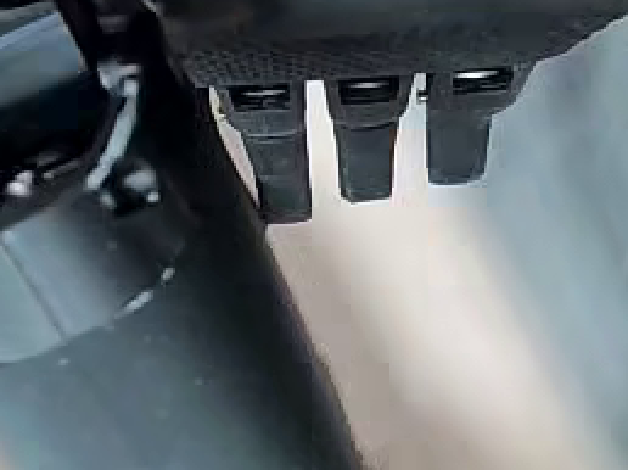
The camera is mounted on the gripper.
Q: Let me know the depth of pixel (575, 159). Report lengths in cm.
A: Pixel (575, 159) sits about 63 cm away.
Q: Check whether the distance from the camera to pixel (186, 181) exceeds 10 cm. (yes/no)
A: no
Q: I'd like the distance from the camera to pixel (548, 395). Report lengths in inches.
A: Roughly 27 in.
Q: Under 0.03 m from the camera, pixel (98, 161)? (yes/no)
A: no
